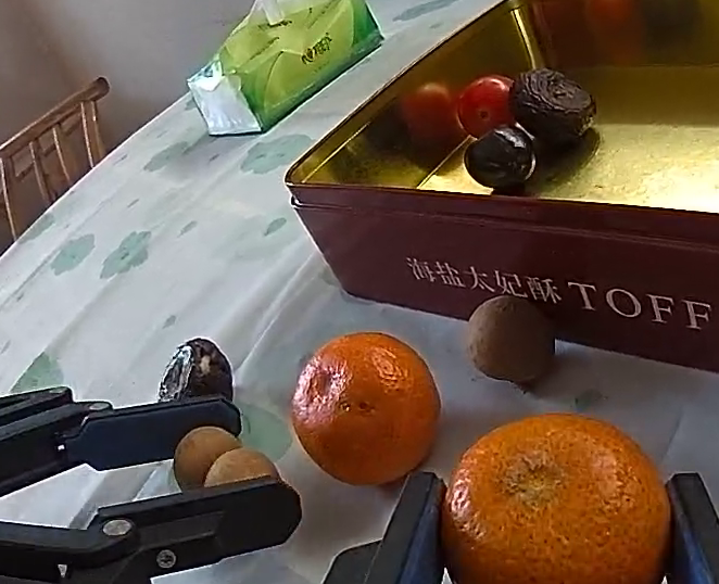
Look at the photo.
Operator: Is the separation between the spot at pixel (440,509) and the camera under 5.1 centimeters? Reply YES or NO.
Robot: NO.
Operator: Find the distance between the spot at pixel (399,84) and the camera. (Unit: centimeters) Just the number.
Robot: 27.6
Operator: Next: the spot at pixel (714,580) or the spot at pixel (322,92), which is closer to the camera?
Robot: spot at pixel (714,580)
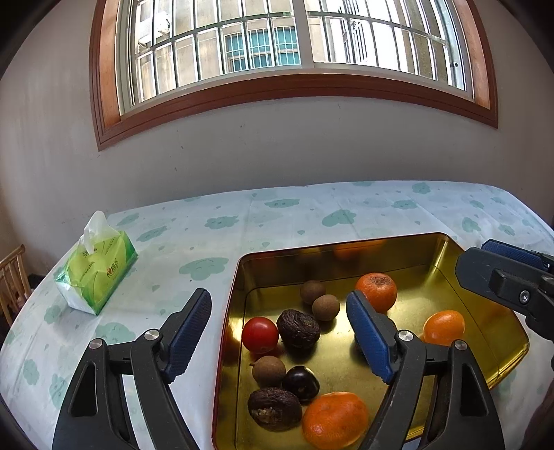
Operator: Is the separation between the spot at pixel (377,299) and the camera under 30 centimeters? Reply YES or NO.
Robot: YES.
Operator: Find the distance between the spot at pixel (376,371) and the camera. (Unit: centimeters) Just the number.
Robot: 6.7
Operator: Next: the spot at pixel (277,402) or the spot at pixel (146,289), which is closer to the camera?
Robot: spot at pixel (277,402)
